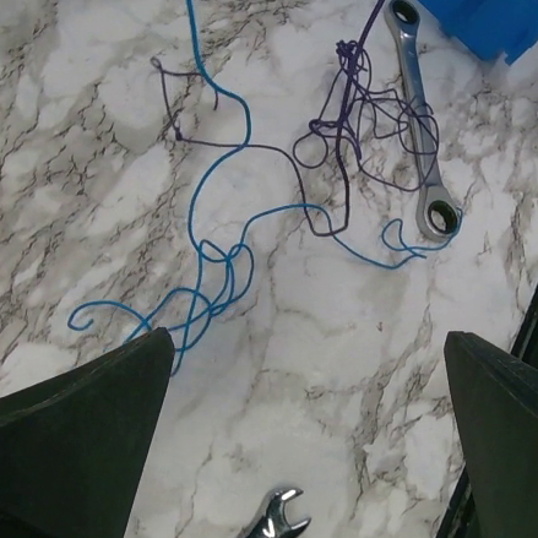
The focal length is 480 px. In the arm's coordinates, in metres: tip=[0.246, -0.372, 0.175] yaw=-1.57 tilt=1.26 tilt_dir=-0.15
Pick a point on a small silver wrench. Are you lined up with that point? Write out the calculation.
Small silver wrench: at (270, 527)
Going straight down, the gripper lands at: (215, 400)
Error right in the image ≈ 0.036 m
Error up in the image ≈ -0.070 m
Image right, in the arm's axes = (cos(yaw), sin(yaw)) = (cos(-1.57), sin(-1.57)) = (0.001, -1.000)
Image up, in the arm's axes = (-sin(yaw), cos(yaw)) = (1.000, 0.001)
Move = error right · image right + error up · image up = 0.036 · (0.001, -1.000) + (-0.070) · (1.000, 0.001) = (-0.070, -0.036) m
Target = tip + move = (0.246, -0.372) + (-0.070, -0.036) = (0.176, -0.408) m
Length of the move = √((-0.070)² + (-0.036)²) = 0.079 m
Lined up (within 0.02 m)? 0.079 ≥ 0.02, so no
